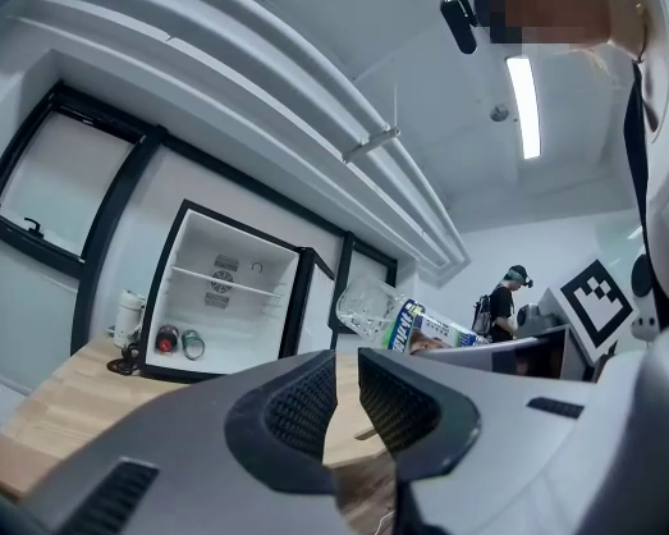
Q: From this vantage point, how far off is the point at (493, 200)?
A: The point at (493, 200) sits about 244.1cm away.
Q: How far is the point at (491, 260) from where the picture was taken?
A: Roughly 229.7cm.
Q: Estimate depth: the point at (296, 348).
A: 59.6cm or so.
Q: am i right that the point at (302, 81) is further from camera than the point at (453, 279)
True or false?
A: False
Q: Give me the range from the camera to the point at (275, 163).
A: About 102.9cm from the camera.
Q: Tell me how far into the scene the point at (189, 192) sits, measured from the camera.
A: The point at (189, 192) sits about 97.3cm away.
